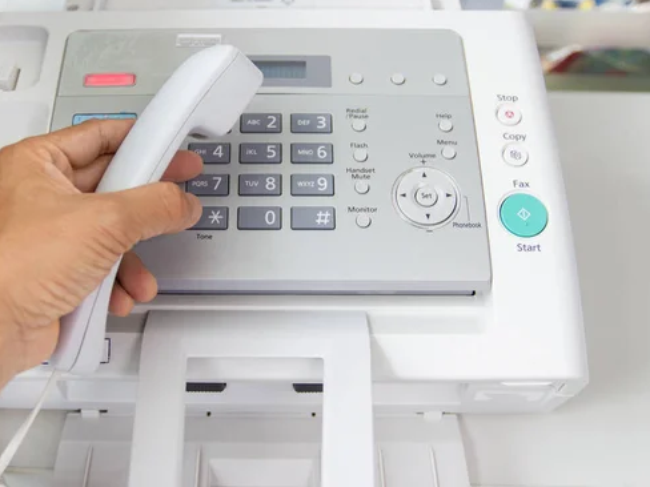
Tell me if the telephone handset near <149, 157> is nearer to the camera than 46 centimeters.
no
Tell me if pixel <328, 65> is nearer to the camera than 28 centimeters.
no
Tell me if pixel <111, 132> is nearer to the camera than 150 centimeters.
yes
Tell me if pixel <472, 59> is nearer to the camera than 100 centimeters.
yes
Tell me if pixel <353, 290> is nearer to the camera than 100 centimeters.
yes
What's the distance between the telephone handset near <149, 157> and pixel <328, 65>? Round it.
approximately 0.14 meters
